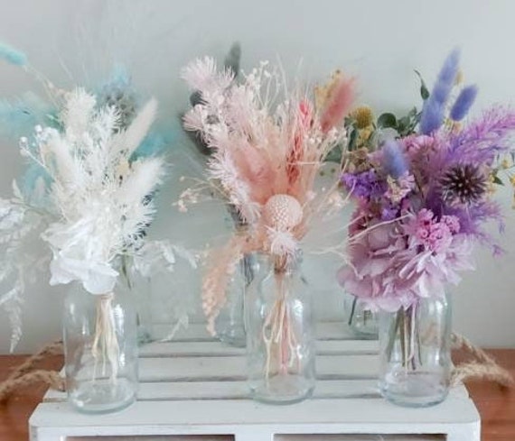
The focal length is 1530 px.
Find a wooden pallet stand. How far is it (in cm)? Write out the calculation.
Position in the image: (228, 413)
Edges: (36, 409), (470, 399)
Apparent size = sqrt((470 - 36)^2 + (409 - 399)^2) = 434 px
Physical size: about 32.5 cm
Distance = focal length * physical size / apparent size = 1530 * 32.5 / 434 = 114.6 cm
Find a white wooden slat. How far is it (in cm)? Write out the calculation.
Position in the image: (261, 414)
Edges: (30, 421), (478, 418)
Apparent size = sqrt((478 - 30)^2 + (421 - 418)^2) = 448 px
Physical size: about 33.2 cm
Distance = focal length * physical size / apparent size = 1530 * 33.2 / 448 = 113.4 cm
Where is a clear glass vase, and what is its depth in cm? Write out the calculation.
Position in the image: (279, 333)
Edges: (276, 257), (283, 403)
Apparent size = sqrt((283 - 276)^2 + (403 - 257)^2) = 146 px
Physical size: about 11.3 cm
Distance = focal length * physical size / apparent size = 1530 * 11.3 / 146 = 118.4 cm
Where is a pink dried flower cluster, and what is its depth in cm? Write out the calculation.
Position in the image: (263, 157)
Edges: (210, 323), (266, 63)
Apparent size = sqrt((266 - 210)^2 + (323 - 63)^2) = 266 px
Physical size: about 19.8 cm
Distance = focal length * physical size / apparent size = 1530 * 19.8 / 266 = 113.9 cm
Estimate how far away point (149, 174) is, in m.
1.117
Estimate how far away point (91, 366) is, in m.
1.188
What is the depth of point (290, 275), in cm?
117.0
